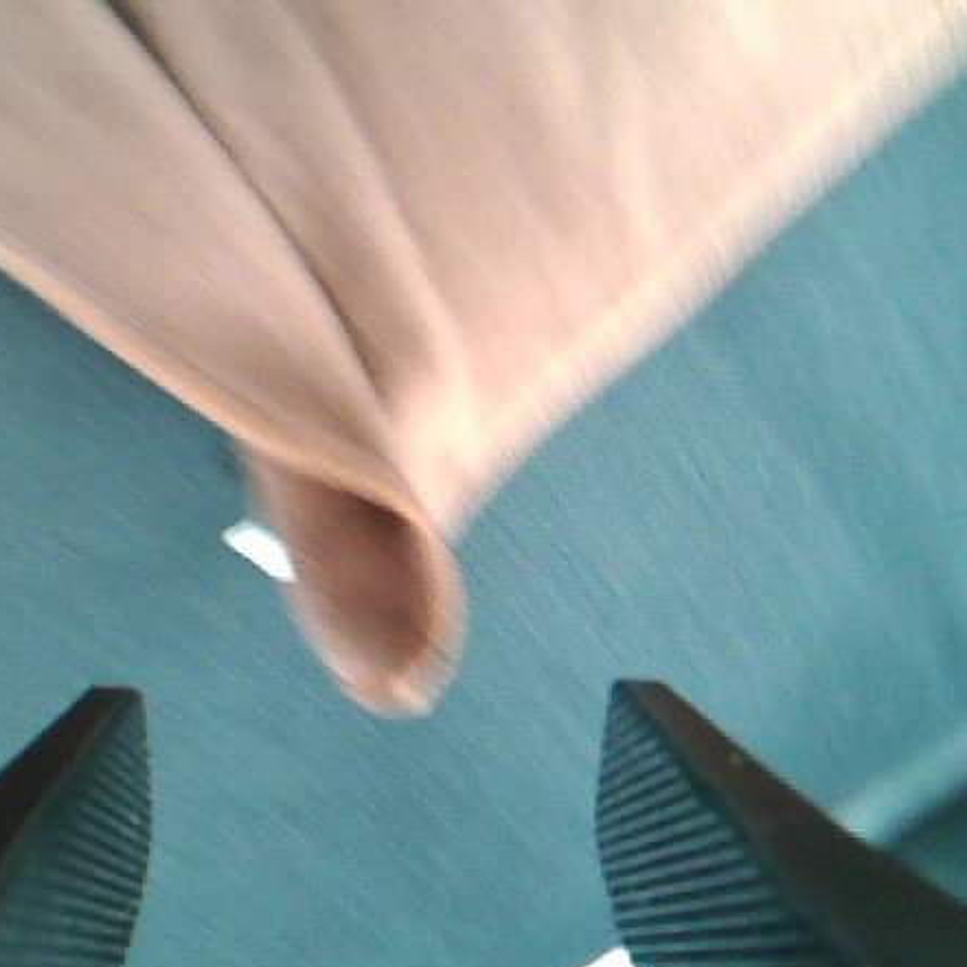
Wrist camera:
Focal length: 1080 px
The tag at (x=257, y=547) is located five inches from the end effector's fingertips.
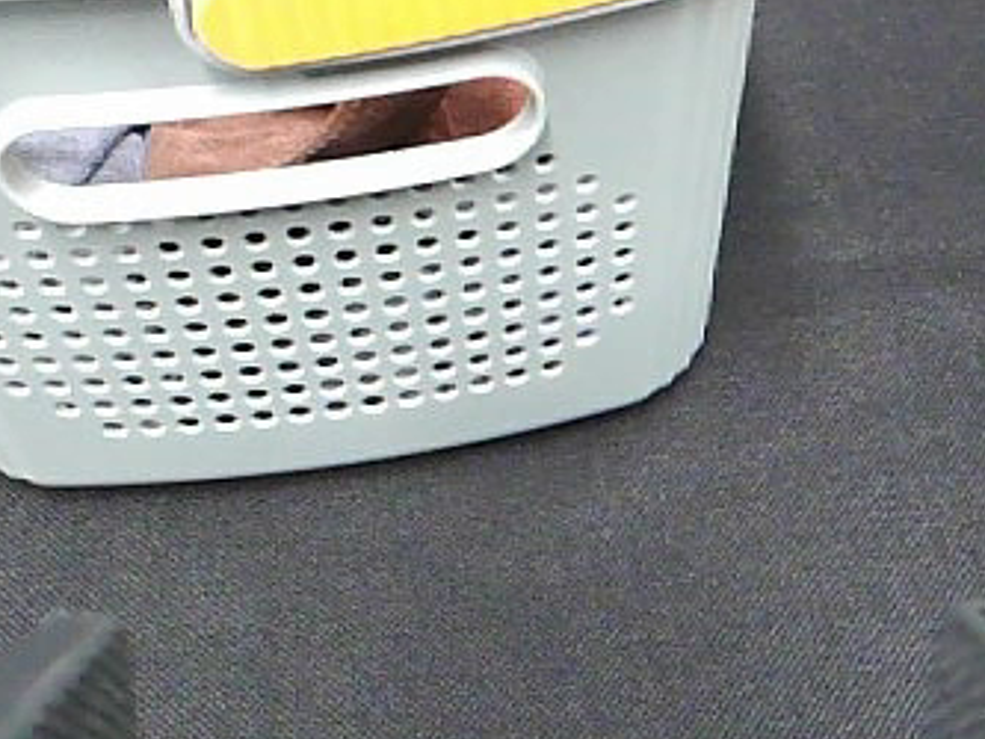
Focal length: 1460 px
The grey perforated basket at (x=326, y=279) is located ten inches from the end effector's fingertips.
